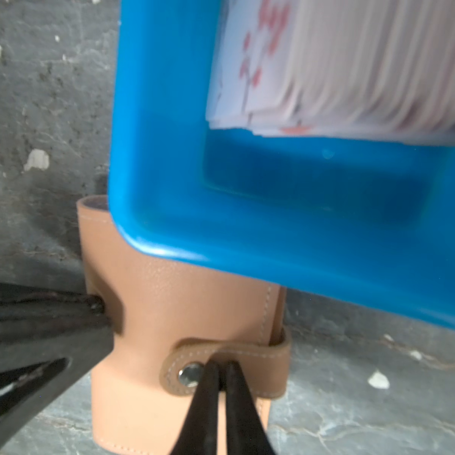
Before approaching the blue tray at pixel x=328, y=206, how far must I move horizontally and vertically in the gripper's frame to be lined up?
Right 3.3 cm / up 5.6 cm.
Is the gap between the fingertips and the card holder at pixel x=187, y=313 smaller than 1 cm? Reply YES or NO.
NO.
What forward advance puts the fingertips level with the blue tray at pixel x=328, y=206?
1.6 cm.
